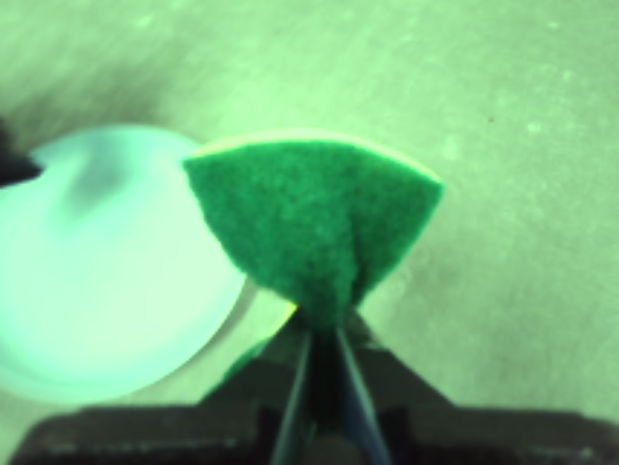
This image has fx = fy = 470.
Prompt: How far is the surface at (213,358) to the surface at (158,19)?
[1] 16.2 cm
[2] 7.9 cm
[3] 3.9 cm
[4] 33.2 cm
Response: 4

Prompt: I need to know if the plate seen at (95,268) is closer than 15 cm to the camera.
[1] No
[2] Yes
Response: 1

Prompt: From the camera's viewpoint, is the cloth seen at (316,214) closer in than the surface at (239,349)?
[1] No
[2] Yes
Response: 2

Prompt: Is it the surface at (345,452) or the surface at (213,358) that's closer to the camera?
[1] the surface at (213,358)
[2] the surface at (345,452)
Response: 2

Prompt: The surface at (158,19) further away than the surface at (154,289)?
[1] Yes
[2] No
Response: 1

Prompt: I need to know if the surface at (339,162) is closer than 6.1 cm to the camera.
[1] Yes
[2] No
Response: 2

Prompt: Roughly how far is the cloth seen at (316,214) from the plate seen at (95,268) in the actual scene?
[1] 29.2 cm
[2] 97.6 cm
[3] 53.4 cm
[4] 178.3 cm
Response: 1

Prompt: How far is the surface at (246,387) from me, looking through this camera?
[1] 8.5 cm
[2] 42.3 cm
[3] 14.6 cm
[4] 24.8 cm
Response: 1

